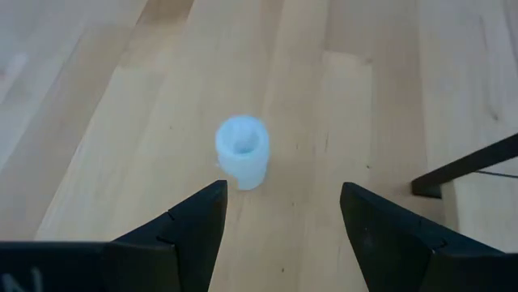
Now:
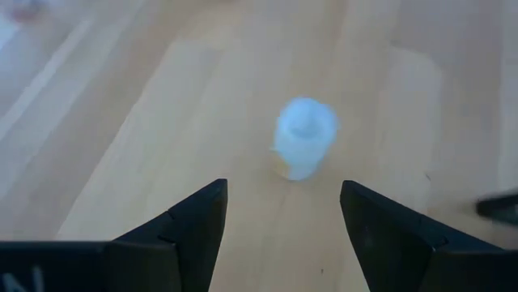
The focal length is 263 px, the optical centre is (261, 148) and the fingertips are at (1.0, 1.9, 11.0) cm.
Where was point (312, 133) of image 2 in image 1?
[250, 148]
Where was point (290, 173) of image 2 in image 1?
[239, 184]
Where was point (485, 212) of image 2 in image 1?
[418, 193]
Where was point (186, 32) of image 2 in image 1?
[129, 58]
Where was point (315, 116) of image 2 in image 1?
[249, 133]
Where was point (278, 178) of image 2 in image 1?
[231, 189]
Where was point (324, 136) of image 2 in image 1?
[262, 149]
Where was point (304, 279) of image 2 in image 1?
[268, 281]
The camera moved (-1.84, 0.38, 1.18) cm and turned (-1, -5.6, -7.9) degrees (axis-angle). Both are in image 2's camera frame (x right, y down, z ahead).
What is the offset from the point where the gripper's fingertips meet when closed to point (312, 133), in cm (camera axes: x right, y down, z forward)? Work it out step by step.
In image 1: (250, 148)
Lens distortion: small
Without the rotation = (250, 148) rotated by (1, 5.6, 7.9) degrees = (276, 144)
Shift in x = 276 − 312 = -36 px
Pixels from centre = 276 − 261 = 15 px
Depth = (focal length × move right − pixels from centre × move ahead) / shift = (263 × (-1.84) − 15 × 1.18) / (-36) = (-483.92 − 17.7) / (-36) = -501.62 / (-36) = 13.9 cm
Right of the camera = (x − centre x) × depth / focal length = (312 − 261) × 13.9 / 263 = 2.7 cm
Down from the camera = (y − centre y) × depth / focal length = (133 − 148) × 13.9 / 263 = -0.8 cm
Offset = (right, down, depth) − fingertips = (2.7, -0.8, 13.9) − (1.0, 1.9, 11.0) = (1.7, -2.7, 2.9) cm
Between the fingers? no
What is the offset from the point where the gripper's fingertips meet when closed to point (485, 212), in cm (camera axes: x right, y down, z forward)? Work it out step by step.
In image 1: (418, 193)
Lens distortion: small
Without the rotation = (418, 193) rotated by (1, 5.6, 7.9) degrees = (446, 215)
Shift in x = 446 − 485 = -39 px
Pixels from centre = 446 − 261 = 185 px
Depth = (focal length × move right − pixels from centre × move ahead) / shift = (263 × (-1.84) − 185 × 1.18) / (-39) = (-483.92 − 218.3) / (-39) = -702.22 / (-39) = 18.0 cm
Right of the camera ≈ 15.6 cm
Down from the camera ≈ 4.5 cm
Offset = (right, down, depth) − fingertips = (15.6, 4.5, 18.0) − (1.0, 1.9, 11.0) = (14.6, 2.6, 7.0) cm
Between the fingers? no
